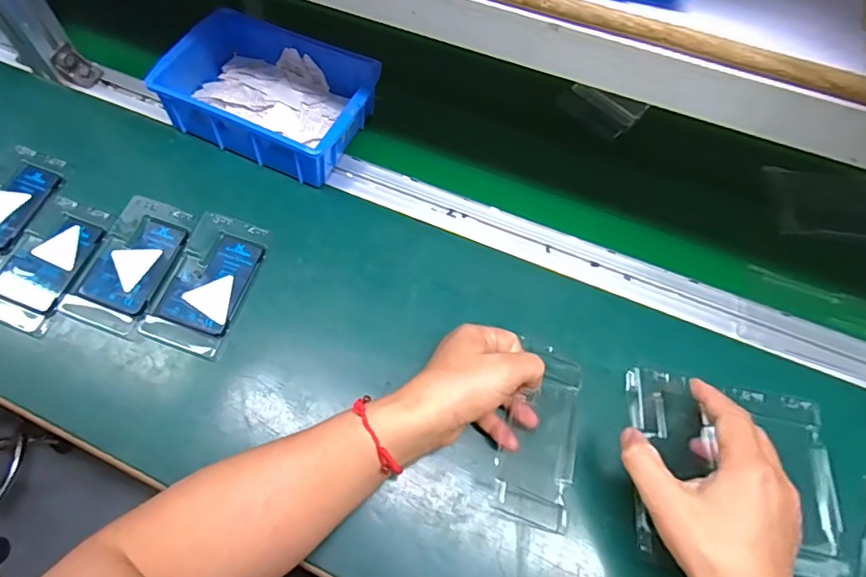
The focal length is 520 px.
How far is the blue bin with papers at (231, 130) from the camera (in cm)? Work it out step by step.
Edges: (171, 47), (363, 128)
Actual size: about 21.5 cm
Size in the image = sqrt((363 - 171)^2 + (128 - 47)^2) = 208 px
Distance from the camera = focal length * actual size / size in the image = 520 * 21.5 / 208 = 53.8 cm
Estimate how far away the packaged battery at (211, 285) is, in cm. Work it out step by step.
Edges: (237, 219), (172, 347)
Actual size: about 12.8 cm
Size in the image = sqrt((237 - 172)^2 + (347 - 219)^2) = 144 px
Distance from the camera = focal length * actual size / size in the image = 520 * 12.8 / 144 = 46.2 cm
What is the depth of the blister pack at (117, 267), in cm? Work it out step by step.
Edges: (166, 204), (90, 325)
Actual size: about 13.2 cm
Size in the image = sqrt((166 - 90)^2 + (325 - 204)^2) = 143 px
Distance from the camera = focal length * actual size / size in the image = 520 * 13.2 / 143 = 48.0 cm
